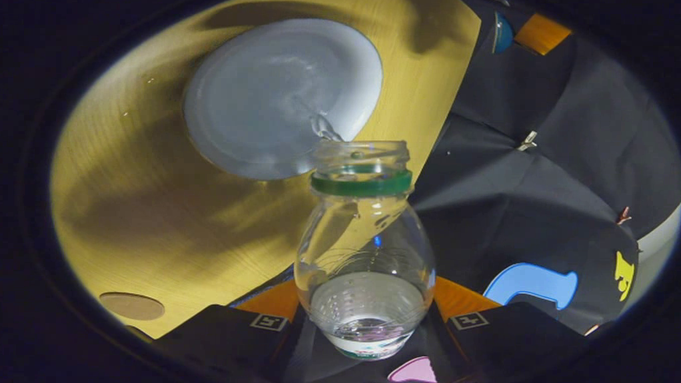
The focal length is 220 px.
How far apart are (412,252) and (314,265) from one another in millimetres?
41

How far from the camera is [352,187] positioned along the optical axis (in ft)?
0.253

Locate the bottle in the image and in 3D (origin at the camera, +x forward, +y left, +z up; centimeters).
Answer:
[365, 250], at (8.1, -1.0, -2.6)

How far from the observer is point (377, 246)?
3.20 inches

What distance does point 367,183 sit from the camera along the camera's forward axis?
0.250 feet

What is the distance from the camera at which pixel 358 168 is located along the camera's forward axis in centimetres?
7.8

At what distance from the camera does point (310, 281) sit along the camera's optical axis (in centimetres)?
8.7

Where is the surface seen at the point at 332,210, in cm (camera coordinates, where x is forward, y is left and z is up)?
(8.5, 0.3, -0.8)

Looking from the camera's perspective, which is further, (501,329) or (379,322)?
(379,322)

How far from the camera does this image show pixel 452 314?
7.5cm

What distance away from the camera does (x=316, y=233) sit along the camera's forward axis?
0.088 meters

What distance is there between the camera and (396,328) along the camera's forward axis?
7.9 centimetres

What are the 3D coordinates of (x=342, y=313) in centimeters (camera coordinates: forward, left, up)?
(8.1, 0.0, -5.9)

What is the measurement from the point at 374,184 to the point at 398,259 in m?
0.035

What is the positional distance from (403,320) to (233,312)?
0.257ft

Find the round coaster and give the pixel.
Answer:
[132, 306]

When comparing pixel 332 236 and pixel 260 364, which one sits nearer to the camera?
pixel 260 364

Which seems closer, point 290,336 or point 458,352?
point 458,352

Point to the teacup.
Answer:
(272,100)
